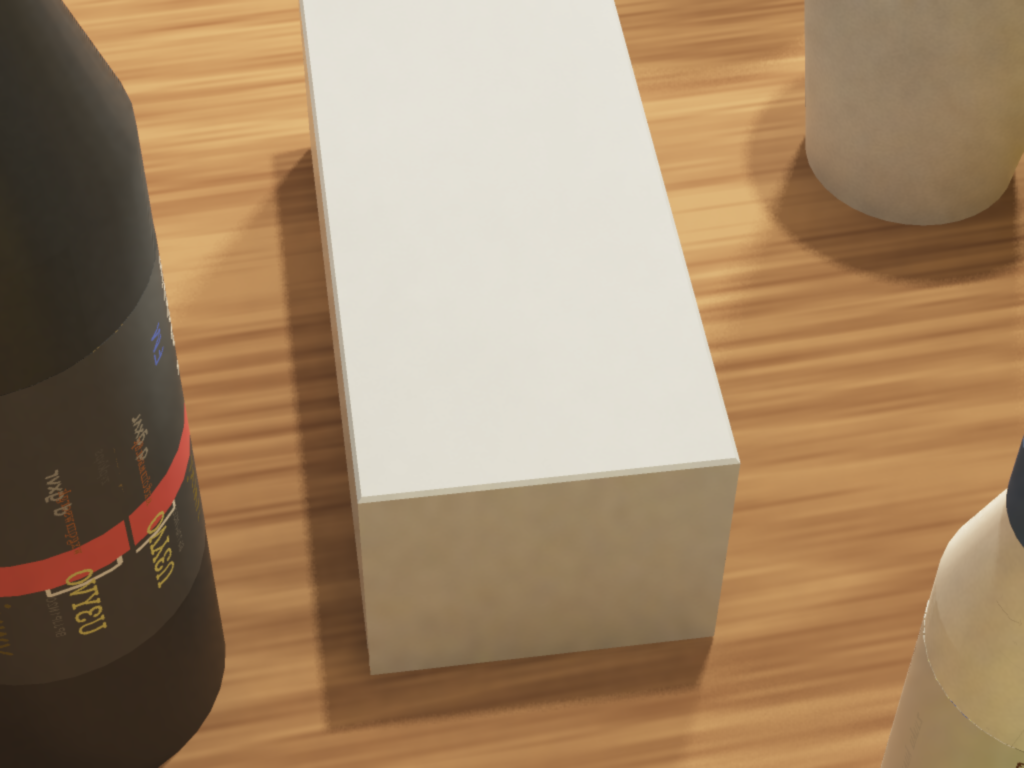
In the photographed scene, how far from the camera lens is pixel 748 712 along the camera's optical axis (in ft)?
1.312

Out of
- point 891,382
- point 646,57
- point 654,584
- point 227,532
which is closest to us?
point 654,584

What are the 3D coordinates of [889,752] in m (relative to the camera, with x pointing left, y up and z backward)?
(-0.066, -0.064, -0.356)

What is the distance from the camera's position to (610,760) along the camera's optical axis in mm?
392

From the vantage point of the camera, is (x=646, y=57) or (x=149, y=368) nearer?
(x=149, y=368)

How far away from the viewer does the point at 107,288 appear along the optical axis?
30.1 centimetres

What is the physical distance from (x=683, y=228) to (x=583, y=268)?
3.68 inches

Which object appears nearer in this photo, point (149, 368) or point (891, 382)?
point (149, 368)

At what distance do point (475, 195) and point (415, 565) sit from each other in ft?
0.261

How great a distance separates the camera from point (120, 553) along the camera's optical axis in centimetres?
34.1

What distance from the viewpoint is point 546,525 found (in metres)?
0.374

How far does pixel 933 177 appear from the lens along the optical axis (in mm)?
474

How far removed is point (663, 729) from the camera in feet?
1.303

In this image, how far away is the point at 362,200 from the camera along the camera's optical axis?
41.0 cm

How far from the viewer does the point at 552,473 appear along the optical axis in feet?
1.199

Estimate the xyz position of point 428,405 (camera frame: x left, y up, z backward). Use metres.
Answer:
(0.015, -0.004, -0.375)

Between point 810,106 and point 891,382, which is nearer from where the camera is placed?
point 891,382

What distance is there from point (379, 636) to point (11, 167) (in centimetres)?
14.5

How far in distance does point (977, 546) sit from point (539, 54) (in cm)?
17.3

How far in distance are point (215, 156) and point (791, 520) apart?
17.1 centimetres

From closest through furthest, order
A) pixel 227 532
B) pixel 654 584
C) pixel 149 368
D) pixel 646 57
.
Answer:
pixel 149 368 → pixel 654 584 → pixel 227 532 → pixel 646 57

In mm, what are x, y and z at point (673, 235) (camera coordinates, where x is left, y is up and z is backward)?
(-32, 29, -405)

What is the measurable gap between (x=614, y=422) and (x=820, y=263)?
124 mm
